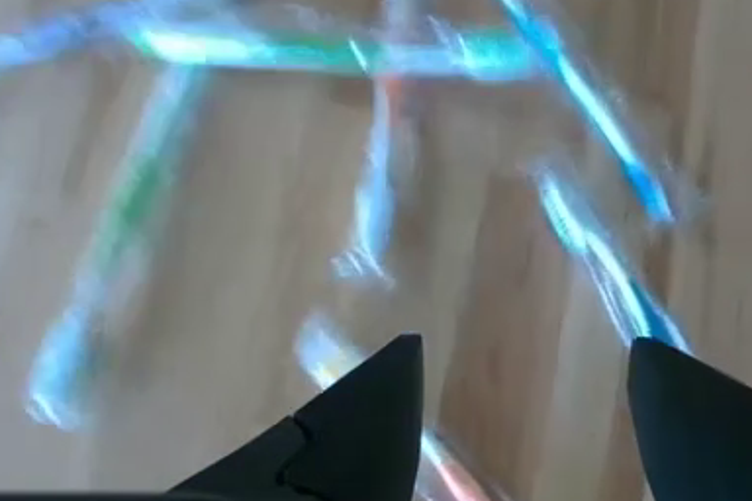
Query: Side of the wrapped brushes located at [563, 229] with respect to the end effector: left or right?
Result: Right
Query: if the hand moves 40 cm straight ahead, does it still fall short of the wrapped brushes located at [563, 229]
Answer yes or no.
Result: No
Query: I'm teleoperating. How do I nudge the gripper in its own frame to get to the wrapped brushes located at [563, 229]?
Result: 3.2 cm right; 2.8 cm down; 17.8 cm forward
